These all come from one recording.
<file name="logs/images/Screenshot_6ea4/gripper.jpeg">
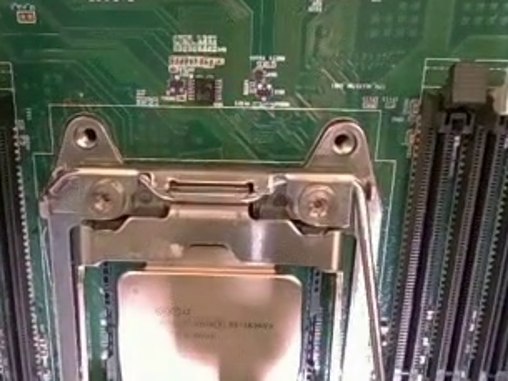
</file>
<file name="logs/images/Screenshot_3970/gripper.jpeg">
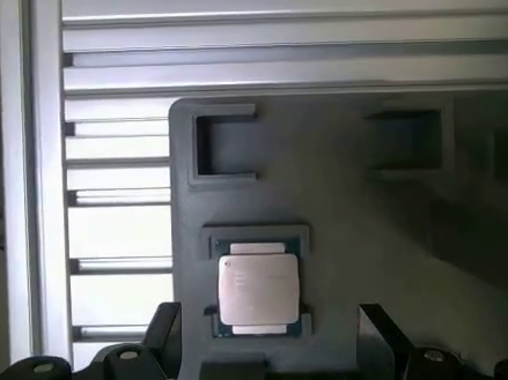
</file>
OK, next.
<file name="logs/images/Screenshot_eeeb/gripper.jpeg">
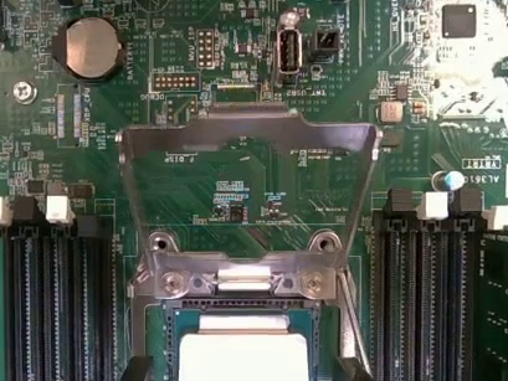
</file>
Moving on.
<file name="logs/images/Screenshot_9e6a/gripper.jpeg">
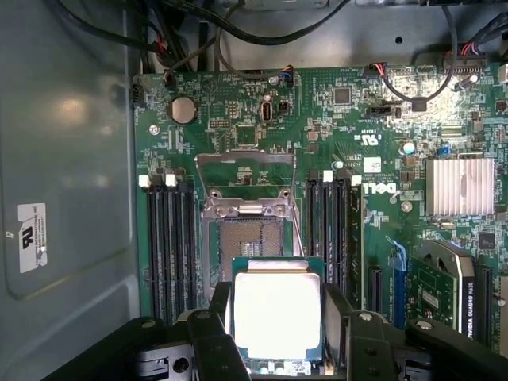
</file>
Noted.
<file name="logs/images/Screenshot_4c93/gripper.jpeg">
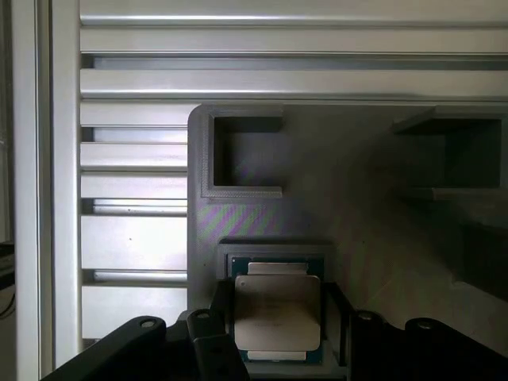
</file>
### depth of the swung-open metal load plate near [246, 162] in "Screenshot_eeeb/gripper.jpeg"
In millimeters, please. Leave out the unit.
167

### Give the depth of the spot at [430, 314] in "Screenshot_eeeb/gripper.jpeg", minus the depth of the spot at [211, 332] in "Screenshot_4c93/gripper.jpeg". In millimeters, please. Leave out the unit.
73

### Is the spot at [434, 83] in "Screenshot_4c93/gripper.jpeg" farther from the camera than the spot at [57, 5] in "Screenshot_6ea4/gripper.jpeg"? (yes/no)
yes

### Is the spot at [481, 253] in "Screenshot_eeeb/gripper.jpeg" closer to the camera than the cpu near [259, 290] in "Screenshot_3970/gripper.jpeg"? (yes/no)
yes

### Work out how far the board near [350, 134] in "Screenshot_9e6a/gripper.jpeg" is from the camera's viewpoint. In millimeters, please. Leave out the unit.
240

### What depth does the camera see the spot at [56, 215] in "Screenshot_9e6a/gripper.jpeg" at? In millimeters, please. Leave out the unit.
157

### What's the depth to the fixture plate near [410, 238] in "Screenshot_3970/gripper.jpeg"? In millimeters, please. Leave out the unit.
253

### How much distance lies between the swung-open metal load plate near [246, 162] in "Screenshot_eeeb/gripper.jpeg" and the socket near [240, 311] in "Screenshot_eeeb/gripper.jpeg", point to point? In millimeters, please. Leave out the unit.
50

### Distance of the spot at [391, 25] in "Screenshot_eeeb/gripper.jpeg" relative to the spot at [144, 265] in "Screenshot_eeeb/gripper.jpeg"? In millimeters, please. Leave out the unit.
116

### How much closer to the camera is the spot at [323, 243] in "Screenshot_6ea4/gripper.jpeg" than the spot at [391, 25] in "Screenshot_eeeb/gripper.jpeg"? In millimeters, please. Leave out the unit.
25

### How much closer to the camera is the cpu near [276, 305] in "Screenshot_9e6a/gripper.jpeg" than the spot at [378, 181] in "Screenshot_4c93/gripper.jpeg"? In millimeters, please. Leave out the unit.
25

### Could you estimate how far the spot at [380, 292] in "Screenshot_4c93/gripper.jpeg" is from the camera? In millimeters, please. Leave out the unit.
163

